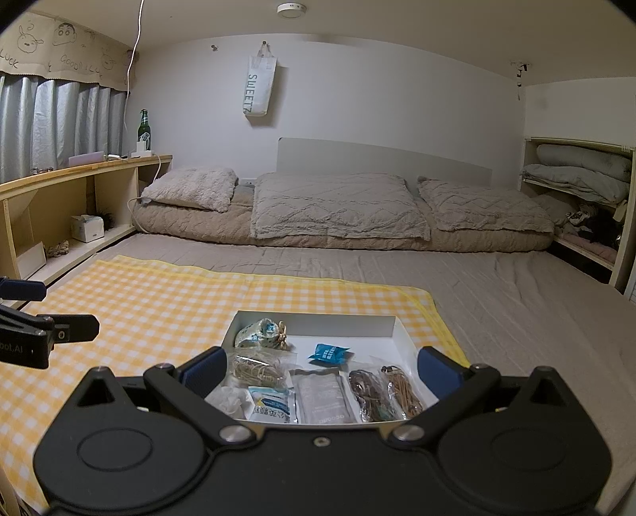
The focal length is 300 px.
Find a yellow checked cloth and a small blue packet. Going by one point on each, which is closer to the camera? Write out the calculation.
Yellow checked cloth: at (158, 310), depth ≈ 60.1 cm
Small blue packet: at (329, 353), depth ≈ 49.5 cm
Comparison: 49.5 < 60.1
Closer to the camera: small blue packet
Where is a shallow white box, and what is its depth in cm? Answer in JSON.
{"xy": [318, 324], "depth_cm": 56.8}
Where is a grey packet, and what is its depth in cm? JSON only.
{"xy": [326, 397], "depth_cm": 39.0}
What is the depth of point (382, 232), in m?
1.112
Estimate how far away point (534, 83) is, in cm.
109.3
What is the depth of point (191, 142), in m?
1.279
